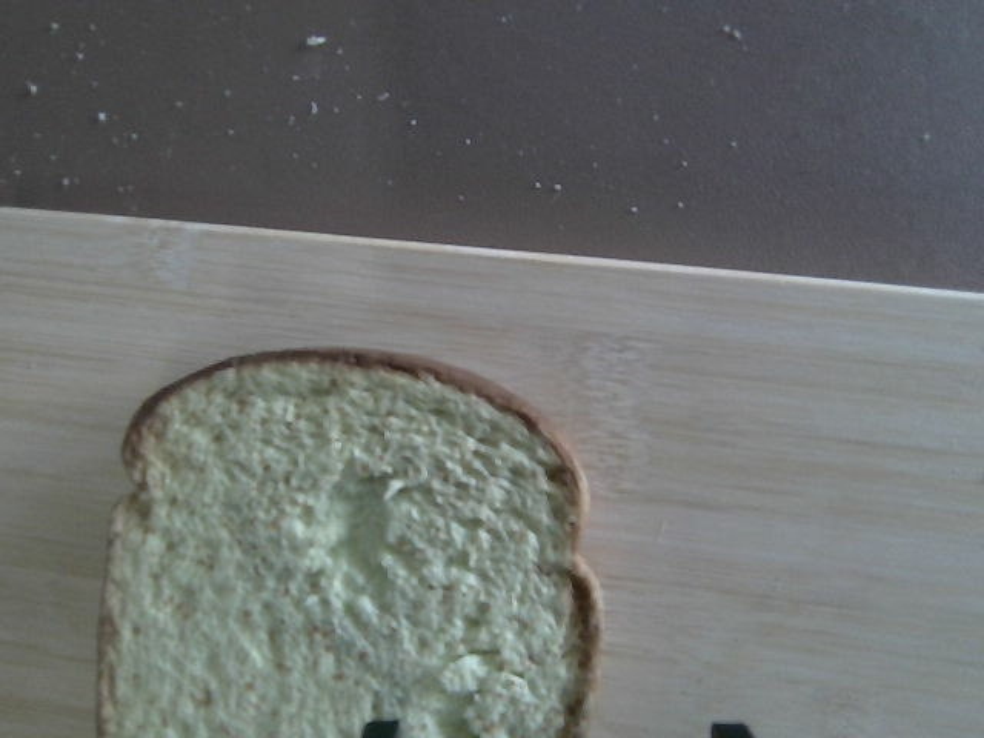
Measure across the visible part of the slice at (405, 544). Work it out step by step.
Physical span ≈ 10.6 cm
Opposite edges: (109, 544), (575, 544)
Span in the image = 575 - 109 = 466 px
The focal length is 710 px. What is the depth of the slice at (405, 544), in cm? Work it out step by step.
Distance from the camera = focal length × physical span / span in the image = 710 × 10.6 / 466 = 16.2 cm
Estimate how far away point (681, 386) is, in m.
0.17
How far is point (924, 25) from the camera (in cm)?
16.9
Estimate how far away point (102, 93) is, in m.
0.19
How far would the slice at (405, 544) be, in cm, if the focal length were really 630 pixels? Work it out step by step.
Distance from the camera = focal length × physical span / span in the image = 630 × 10.6 / 466 = 14.3 cm
